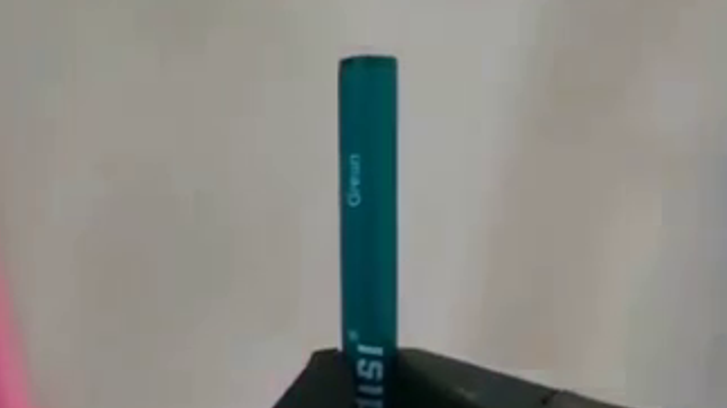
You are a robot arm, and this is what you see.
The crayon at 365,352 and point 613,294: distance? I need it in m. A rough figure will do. Around 0.21 m, point to point.
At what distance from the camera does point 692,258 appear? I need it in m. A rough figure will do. It's about 0.29 m away.
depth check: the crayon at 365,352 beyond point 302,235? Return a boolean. False
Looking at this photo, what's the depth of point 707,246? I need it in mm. 293 mm.
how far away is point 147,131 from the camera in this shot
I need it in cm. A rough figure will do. 25 cm, roughly.
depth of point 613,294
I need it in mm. It's about 284 mm away.
